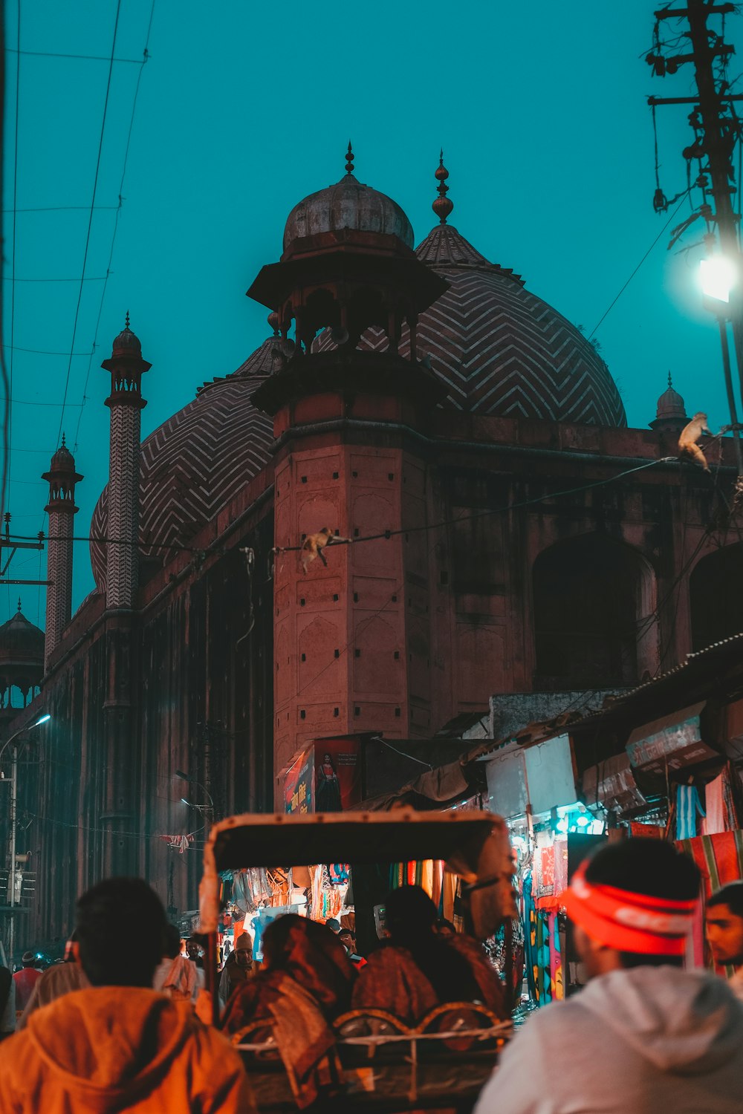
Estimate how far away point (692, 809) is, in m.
9.453
